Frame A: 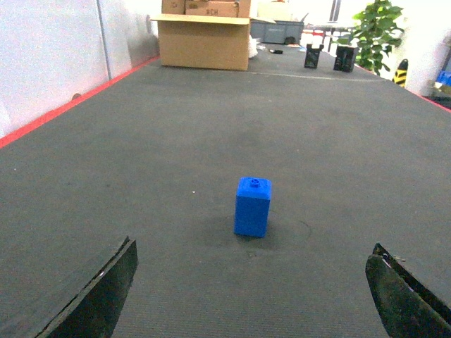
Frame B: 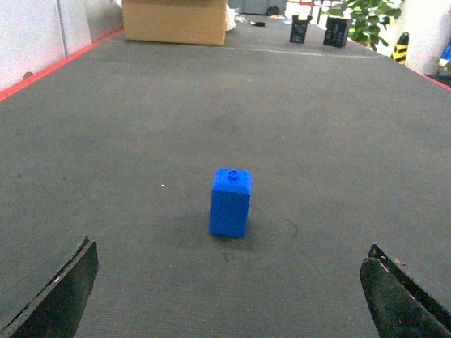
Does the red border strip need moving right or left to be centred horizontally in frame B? Right
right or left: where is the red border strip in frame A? Left
